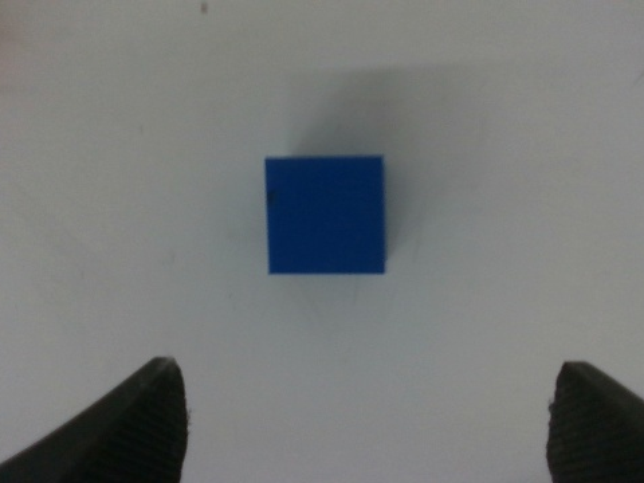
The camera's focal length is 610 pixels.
Operator: distance from camera to the point at 93,424?
Robot: Around 9.0 centimeters.
Operator: distance from camera to the blue cube located at 324,213?
Robot: Around 26.3 centimeters.
Operator: distance from camera to the point at 129,133?
Robot: Around 31.5 centimeters.
Operator: distance from camera to the point at 195,262?
Robot: Around 31.4 centimeters.
Operator: distance from camera to the point at 535,392?
Robot: Around 30.4 centimeters.
